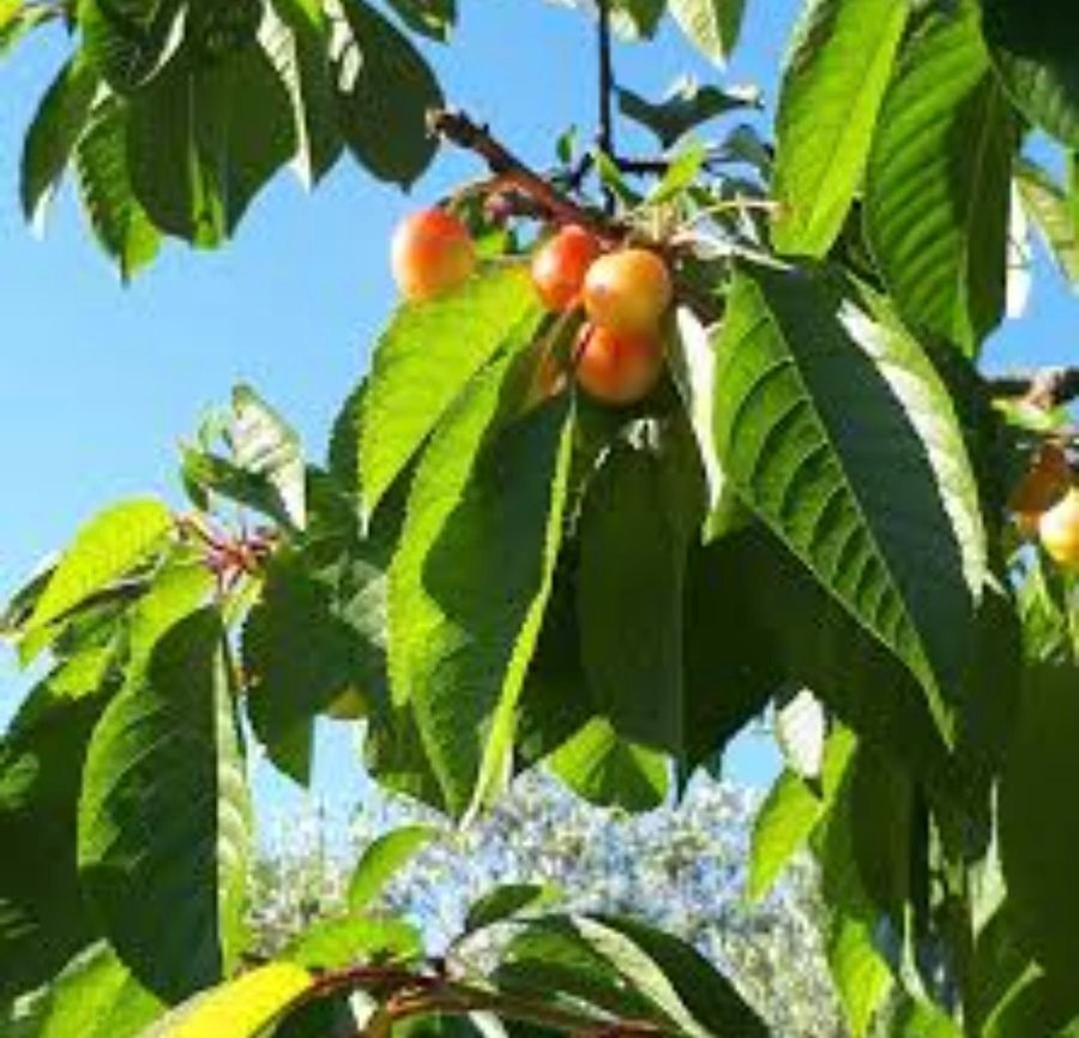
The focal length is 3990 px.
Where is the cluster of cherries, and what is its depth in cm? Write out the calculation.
Pixel: (561, 288)
Edge pixels: (396, 231), (662, 336)
Apparent size = √((662 - 396)² + (336 - 231)²) = 286 px
True size ≈ 6.2 cm
Depth = focal length × true size / apparent size = 3990 × 6.2 / 286 = 86.5 cm
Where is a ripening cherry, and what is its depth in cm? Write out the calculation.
Pixel: (431, 255)
Edge pixels: (410, 300), (448, 213)
Apparent size = √((448 - 410)² + (300 - 213)²) = 95 px
True size ≈ 2.2 cm
Depth = focal length × true size / apparent size = 3990 × 2.2 / 95 = 92.4 cm
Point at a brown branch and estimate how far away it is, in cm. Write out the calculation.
Pixel: (519, 173)
Edge pixels: (431, 113), (620, 240)
Apparent size = √((620 - 431)² + (240 - 113)²) = 228 px
True size ≈ 5.3 cm
Depth = focal length × true size / apparent size = 3990 × 5.3 / 228 = 92.8 cm
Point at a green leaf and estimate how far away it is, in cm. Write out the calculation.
Pixel: (853, 468)
Edge pixels: (755, 274), (950, 735)
Apparent size = √((950 - 755)² + (735 - 274)²) = 501 px
True size ≈ 9.9 cm
Depth = focal length × true size / apparent size = 3990 × 9.9 / 501 = 78.8 cm
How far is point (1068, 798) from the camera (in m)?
0.91
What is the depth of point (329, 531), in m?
0.99
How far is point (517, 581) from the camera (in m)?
0.83
